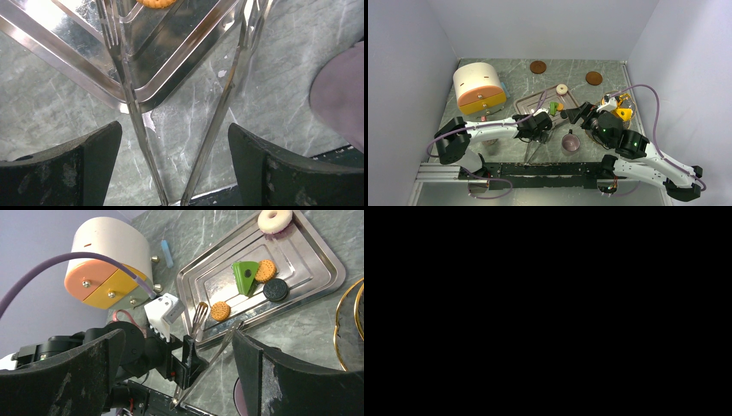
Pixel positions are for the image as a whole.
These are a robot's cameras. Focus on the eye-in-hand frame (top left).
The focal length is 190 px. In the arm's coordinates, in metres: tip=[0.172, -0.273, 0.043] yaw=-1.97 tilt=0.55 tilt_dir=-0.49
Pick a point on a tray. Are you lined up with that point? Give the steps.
Tray: pixel (184, 51)
Going straight down, the gripper lands at: (173, 108)
Gap right in the image ≈ 0.009 m
Gap up in the image ≈ 0.056 m
Image right, in the arm's axes = (cos(yaw), sin(yaw)) = (cos(-1.97), sin(-1.97)) = (-0.389, -0.921)
Image up, in the arm's axes = (-sin(yaw), cos(yaw)) = (0.921, -0.389)
Move = gap right × image right + gap up × image up = 0.009 × (-0.389, -0.921) + 0.056 × (0.921, -0.389) = (0.048, -0.030) m
Target = tip + move = (0.172, -0.273) + (0.048, -0.030) = (0.220, -0.303) m
Distance to move = √(0.048² + (-0.030)²) = 0.057 m
Lined up (within 0.02 m)? 0.057 ≥ 0.02, so no
